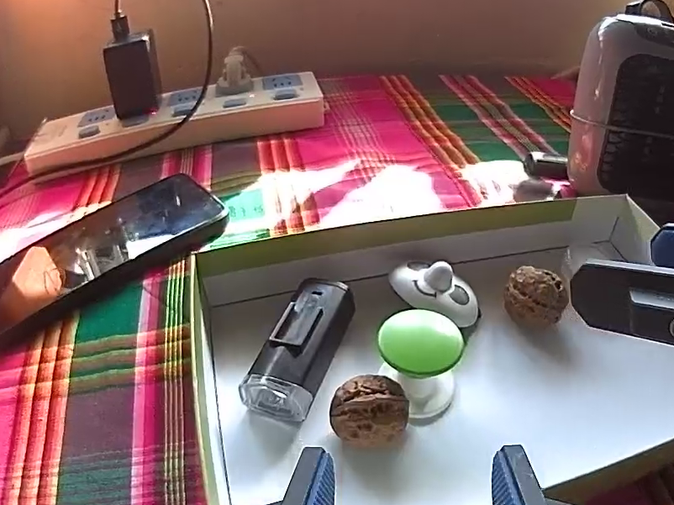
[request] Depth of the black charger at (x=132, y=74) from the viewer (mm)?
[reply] Approximately 324 millimetres.
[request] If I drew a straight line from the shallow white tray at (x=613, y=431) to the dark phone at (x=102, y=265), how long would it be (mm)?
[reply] Approximately 272 millimetres.
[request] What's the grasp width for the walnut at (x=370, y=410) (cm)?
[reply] Approximately 3 centimetres.
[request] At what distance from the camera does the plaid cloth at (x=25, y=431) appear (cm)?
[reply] Approximately 19 centimetres.
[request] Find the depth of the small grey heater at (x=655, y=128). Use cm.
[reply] Approximately 29 centimetres.
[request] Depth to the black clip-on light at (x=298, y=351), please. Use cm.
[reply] Approximately 20 centimetres.
